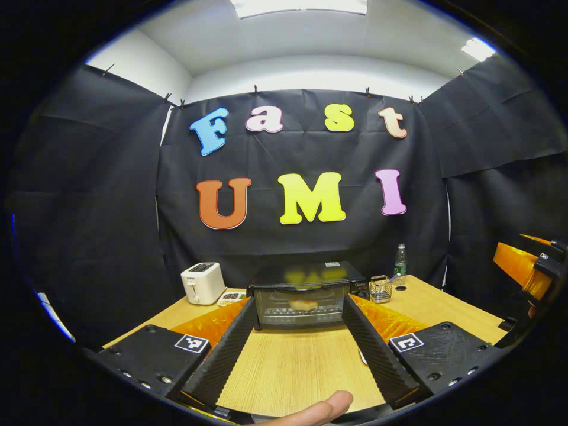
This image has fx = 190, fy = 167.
From the camera's viewpoint, is the bottle at (400, 260) closer in than the black electric oven at (302, 293)?
=> no
depth of the white toaster at (202, 282)
Measure in inches.
=> roughly 25.6 in
Which lies at a shorter distance from the camera: the surface at (234, 276) or the small snack dish at (230, 296)?
=> the small snack dish at (230, 296)
Estimate how far from the lens the surface at (385, 204) is. Measure in inches.
=> roughly 36.2 in
